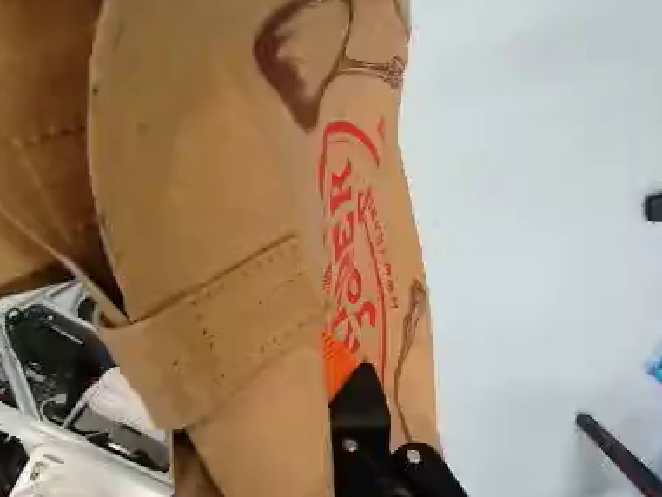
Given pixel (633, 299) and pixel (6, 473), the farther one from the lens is pixel (633, 299).
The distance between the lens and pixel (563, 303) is 1136 mm.
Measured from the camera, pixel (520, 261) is 1098 mm away.
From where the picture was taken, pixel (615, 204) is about 1085 mm away.
